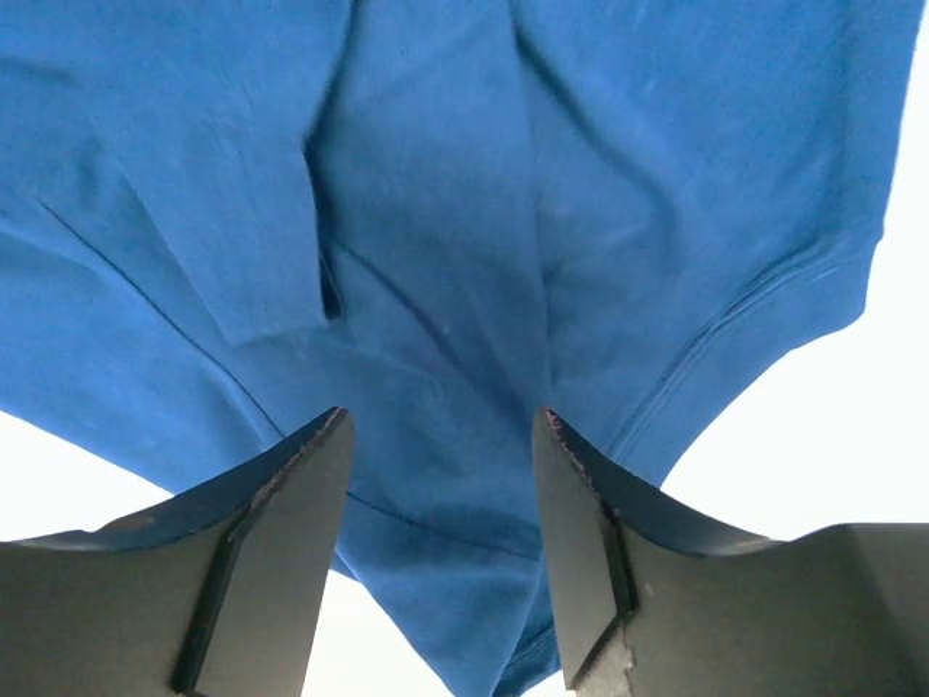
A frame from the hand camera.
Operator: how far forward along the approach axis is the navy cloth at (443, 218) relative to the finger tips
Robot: 2.7 inches
